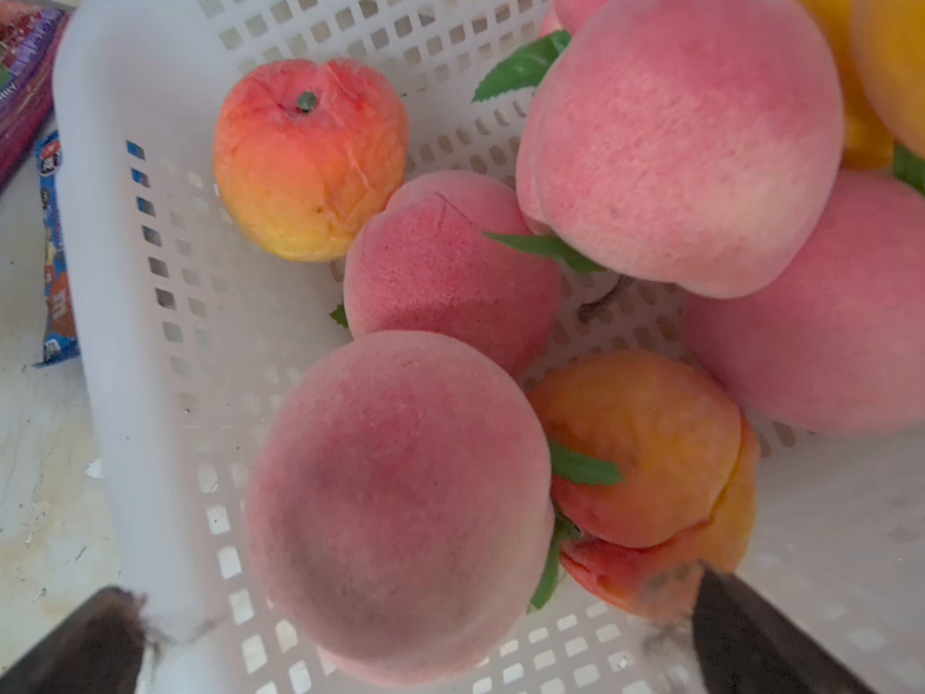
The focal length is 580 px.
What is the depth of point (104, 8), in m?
0.192
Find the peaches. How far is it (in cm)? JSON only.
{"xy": [684, 133], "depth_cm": 12.9}
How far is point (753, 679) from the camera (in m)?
0.077
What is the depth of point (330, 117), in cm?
19.6
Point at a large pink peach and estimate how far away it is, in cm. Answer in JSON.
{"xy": [396, 501], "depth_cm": 12.1}
